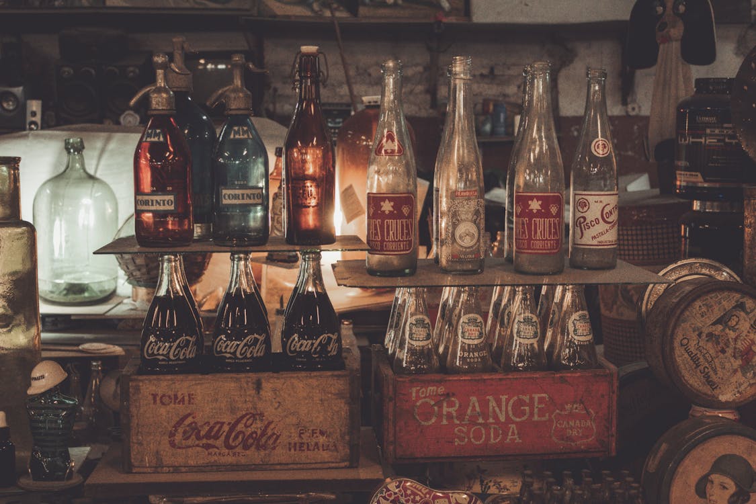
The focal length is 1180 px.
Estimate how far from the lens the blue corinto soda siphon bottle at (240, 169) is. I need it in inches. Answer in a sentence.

The blue corinto soda siphon bottle at (240, 169) lies at roughly 65.3 inches from the camera.

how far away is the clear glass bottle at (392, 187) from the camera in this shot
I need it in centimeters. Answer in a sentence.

The distance from the camera to the clear glass bottle at (392, 187) is 169.1 centimeters.

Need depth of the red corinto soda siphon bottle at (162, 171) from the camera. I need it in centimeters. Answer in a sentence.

Looking through the camera, the red corinto soda siphon bottle at (162, 171) is about 162.7 centimeters away.

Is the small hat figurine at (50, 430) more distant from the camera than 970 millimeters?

yep

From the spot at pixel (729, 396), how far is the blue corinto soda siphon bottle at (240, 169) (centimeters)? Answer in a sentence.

Going straight from the spot at pixel (729, 396) to the blue corinto soda siphon bottle at (240, 169) covers 80.8 centimeters.

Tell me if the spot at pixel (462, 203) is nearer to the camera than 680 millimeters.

nope

